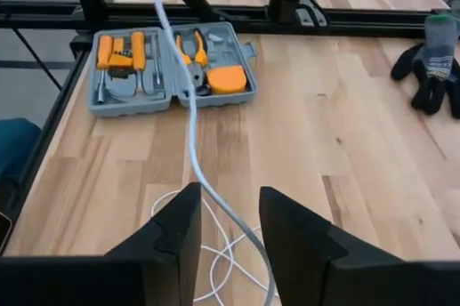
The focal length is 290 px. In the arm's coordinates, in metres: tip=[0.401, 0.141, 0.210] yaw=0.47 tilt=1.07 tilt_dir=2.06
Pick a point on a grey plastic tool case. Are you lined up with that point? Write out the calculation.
Grey plastic tool case: pixel (228, 53)
Spot straight below the gripper: below the image
Offset right in the image ≈ 0.022 m
Offset up in the image ≈ 0.383 m
Image right, in the arm's axes = (cos(yaw), sin(yaw)) = (cos(0.47), sin(0.47)) = (0.892, 0.453)
Image up, in the arm's axes = (-sin(yaw), cos(yaw)) = (-0.453, 0.892)
Move = offset right × image right + offset up × image up = 0.022 × (0.892, 0.453) + 0.383 × (-0.453, 0.892) = (-0.154, 0.352) m
Target = tip + move = (0.401, 0.141) + (-0.154, 0.352) = (0.247, 0.493) m
Distance to move = √((-0.154)² + 0.352²) = 0.384 m
Lined up (within 0.02 m)? 0.384 ≥ 0.02, so no
